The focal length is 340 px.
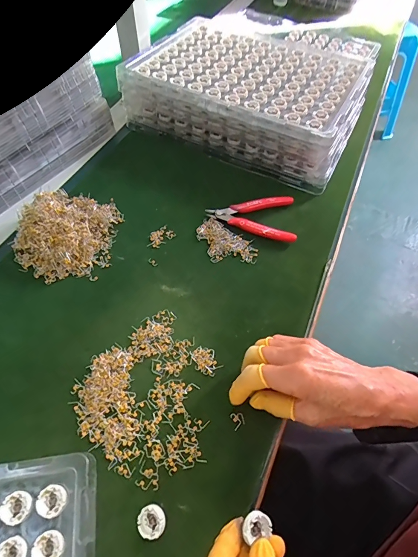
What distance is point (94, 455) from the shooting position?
12.18 inches

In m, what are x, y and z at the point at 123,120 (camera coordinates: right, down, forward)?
(-0.145, -0.267, 0.579)

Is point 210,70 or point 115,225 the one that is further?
point 210,70

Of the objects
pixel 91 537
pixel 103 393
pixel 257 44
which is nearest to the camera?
pixel 91 537

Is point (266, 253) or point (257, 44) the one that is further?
point (257, 44)

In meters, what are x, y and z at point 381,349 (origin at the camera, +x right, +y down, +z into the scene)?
(0.592, 0.243, 1.170)

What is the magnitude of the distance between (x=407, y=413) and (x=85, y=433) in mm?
285

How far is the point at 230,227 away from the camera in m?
0.462

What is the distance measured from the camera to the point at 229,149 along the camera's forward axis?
21.20 inches

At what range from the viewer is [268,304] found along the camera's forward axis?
0.405m

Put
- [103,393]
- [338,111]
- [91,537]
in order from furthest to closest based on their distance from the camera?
[338,111] → [103,393] → [91,537]

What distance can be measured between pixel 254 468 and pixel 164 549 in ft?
0.318

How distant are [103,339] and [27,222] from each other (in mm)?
174

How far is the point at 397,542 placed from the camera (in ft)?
1.139

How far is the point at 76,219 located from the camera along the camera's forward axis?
1.395 feet

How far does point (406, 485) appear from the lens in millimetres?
388

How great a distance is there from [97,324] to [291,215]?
0.299 m

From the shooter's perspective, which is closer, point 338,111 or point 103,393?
point 103,393

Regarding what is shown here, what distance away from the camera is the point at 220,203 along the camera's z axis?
0.488 m

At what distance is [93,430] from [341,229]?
0.390 metres

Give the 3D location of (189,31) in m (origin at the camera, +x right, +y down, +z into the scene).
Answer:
(-0.036, -0.459, 0.636)

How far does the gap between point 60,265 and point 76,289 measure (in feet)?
0.119

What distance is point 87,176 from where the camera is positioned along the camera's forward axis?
522mm
